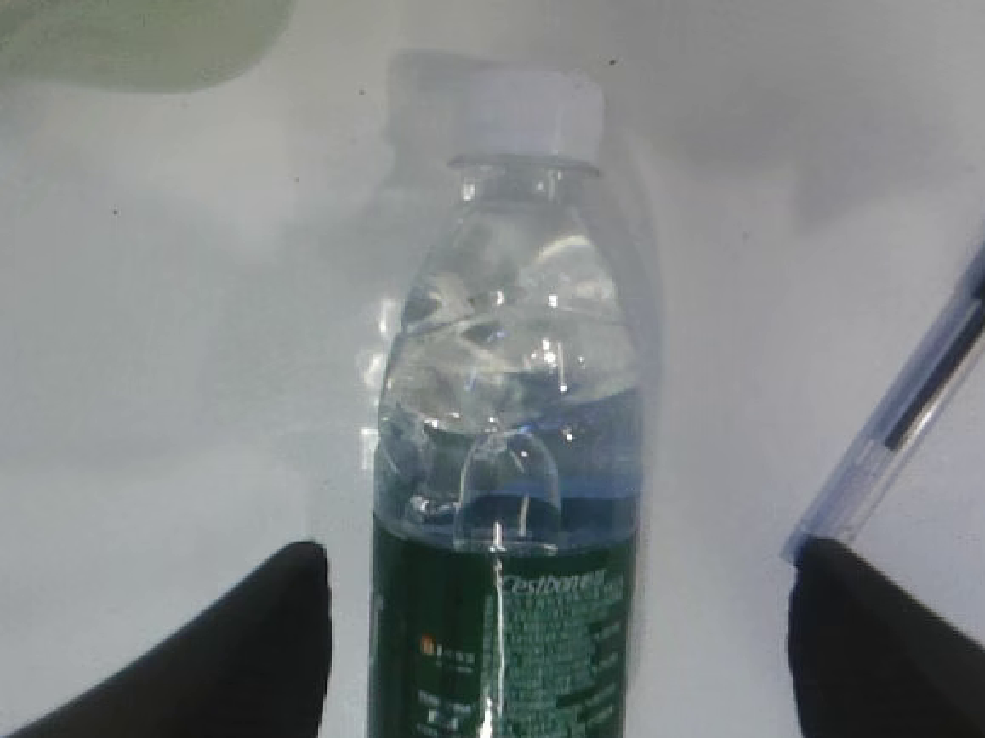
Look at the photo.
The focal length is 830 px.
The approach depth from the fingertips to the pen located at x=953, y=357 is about 10 cm.
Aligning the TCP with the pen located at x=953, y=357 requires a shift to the right.
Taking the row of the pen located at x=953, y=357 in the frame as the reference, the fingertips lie below it.
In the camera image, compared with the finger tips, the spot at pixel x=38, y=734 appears lower.
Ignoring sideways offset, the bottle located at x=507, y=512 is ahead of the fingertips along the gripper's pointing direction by 4 cm.
